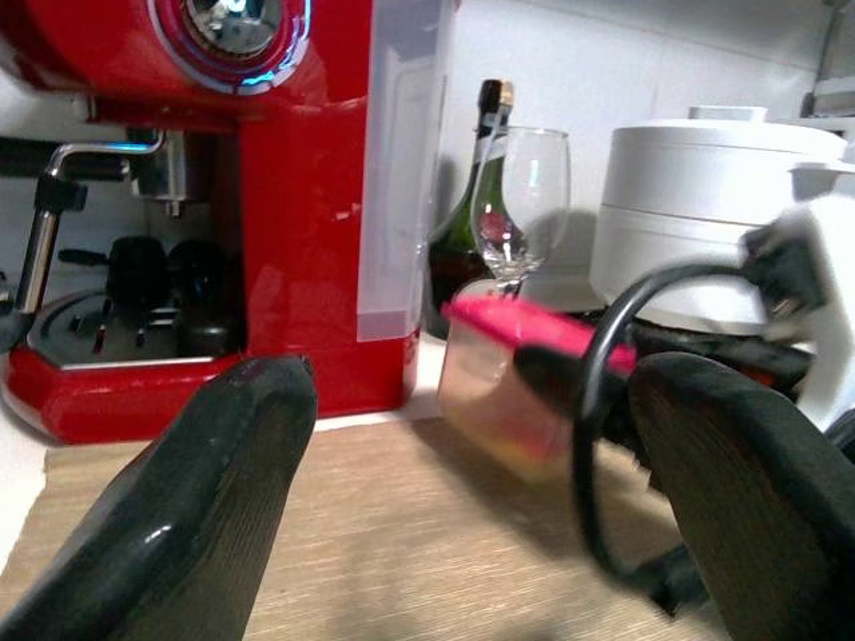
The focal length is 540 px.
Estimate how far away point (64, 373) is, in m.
0.285
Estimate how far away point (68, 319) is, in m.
0.362
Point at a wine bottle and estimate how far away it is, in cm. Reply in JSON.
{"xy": [456, 263], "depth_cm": 48.2}
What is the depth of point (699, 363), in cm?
8.8
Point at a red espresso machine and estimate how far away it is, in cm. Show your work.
Position in the image: (307, 100)
Edges: (34, 221), (421, 221)
Span in pixels = 421 - 34 = 387 px
Physical span: about 20.4 cm
Depth = focal length * physical span / span in pixels = 540 * 20.4 / 387 = 28.5 cm
